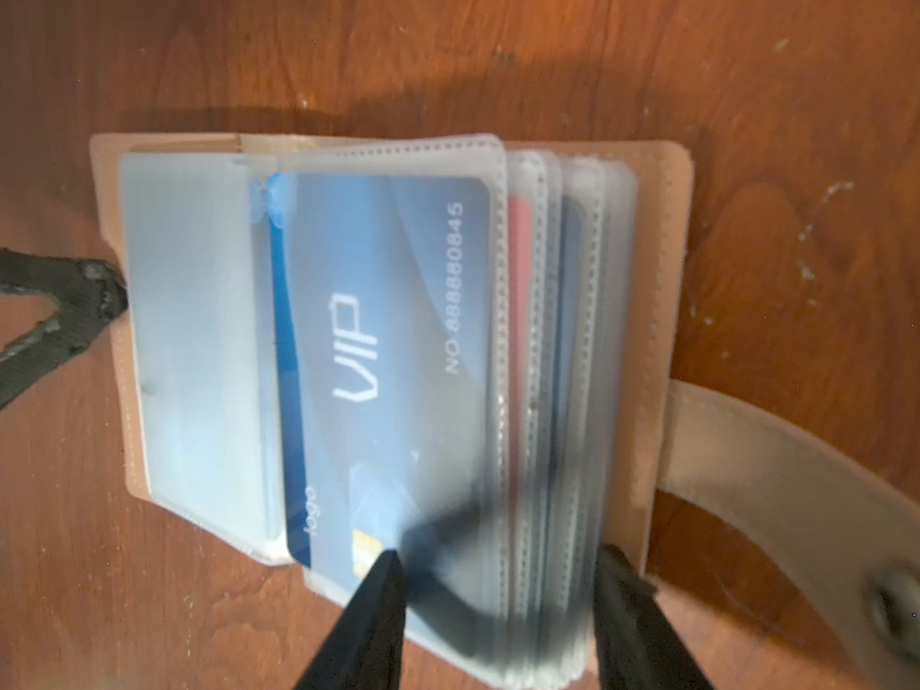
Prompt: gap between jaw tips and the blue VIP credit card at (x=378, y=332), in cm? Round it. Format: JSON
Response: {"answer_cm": 5}

